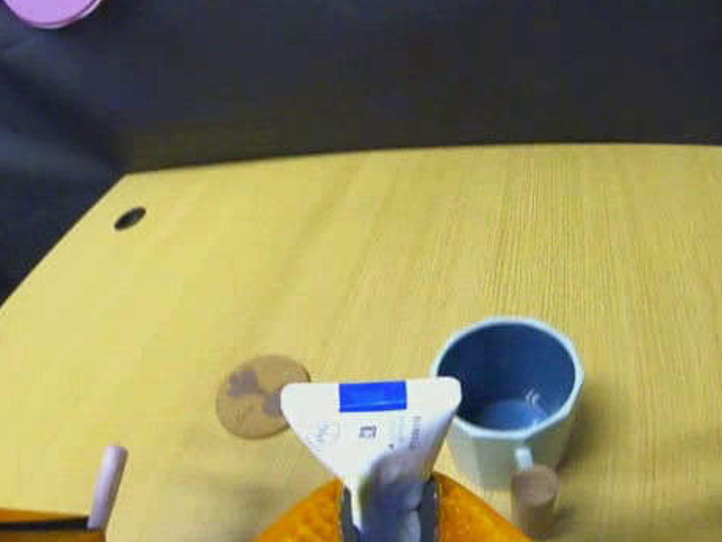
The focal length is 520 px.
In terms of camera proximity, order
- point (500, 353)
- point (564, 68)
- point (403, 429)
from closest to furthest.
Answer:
point (403, 429)
point (500, 353)
point (564, 68)

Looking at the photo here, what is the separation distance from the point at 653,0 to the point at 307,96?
0.44 metres

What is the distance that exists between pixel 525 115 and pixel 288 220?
317mm

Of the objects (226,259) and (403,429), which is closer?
(403,429)

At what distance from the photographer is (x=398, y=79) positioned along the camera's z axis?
561mm

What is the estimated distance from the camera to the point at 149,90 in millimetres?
637

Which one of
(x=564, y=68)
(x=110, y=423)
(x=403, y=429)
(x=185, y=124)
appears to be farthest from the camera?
(x=185, y=124)

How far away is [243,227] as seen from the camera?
1.873 ft

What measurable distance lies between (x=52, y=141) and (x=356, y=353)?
0.70 metres

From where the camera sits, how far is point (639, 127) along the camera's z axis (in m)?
0.53

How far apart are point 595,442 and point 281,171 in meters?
0.55

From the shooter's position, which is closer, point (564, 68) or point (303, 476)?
point (303, 476)

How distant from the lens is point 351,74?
57.0cm

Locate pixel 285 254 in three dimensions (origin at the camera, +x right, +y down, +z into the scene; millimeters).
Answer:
(-77, -19, 510)

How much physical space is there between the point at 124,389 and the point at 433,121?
48.9 centimetres

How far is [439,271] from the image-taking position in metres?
0.44

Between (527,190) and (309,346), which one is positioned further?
(527,190)

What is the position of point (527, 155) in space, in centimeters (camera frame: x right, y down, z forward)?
(19.9, -15.8, 56.7)

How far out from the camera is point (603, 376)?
1.012ft

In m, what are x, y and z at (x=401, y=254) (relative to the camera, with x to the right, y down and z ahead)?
(0.038, -0.017, 0.466)

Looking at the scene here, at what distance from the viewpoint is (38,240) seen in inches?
32.51

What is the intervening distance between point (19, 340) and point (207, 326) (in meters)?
0.28

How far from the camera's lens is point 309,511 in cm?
11.5
